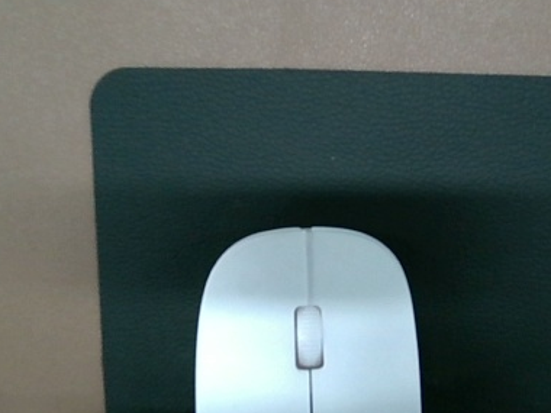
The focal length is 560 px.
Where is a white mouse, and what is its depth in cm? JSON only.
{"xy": [309, 380], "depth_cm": 14.3}
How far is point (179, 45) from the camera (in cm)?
15.4
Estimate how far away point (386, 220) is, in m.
0.160
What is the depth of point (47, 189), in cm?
16.0
